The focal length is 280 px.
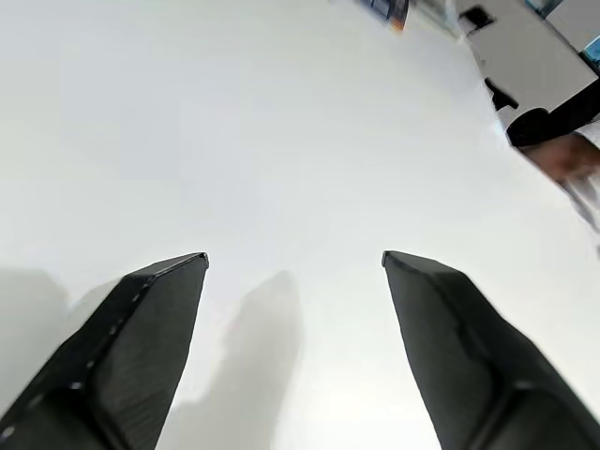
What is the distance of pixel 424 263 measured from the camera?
0.259 feet

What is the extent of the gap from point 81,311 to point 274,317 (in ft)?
0.246

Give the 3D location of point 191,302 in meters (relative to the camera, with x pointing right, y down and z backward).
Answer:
(-0.034, 0.019, -0.091)

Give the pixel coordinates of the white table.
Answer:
[281,112]

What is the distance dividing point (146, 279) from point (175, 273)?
1.2cm

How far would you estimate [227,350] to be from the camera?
4.64 inches

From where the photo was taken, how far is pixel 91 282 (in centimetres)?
10.9

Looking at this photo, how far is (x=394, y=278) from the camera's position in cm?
9.4

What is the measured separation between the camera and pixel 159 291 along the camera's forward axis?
0.229 feet

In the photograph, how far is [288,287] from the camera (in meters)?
0.145

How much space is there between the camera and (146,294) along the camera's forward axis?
6.4cm

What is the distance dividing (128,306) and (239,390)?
0.229ft

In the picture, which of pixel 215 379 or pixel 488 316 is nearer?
pixel 488 316

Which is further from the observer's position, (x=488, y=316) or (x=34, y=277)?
(x=34, y=277)

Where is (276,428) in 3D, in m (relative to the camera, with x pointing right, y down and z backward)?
(-0.008, 0.074, -0.112)

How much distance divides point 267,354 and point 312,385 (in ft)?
0.082

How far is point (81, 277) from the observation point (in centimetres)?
10.8
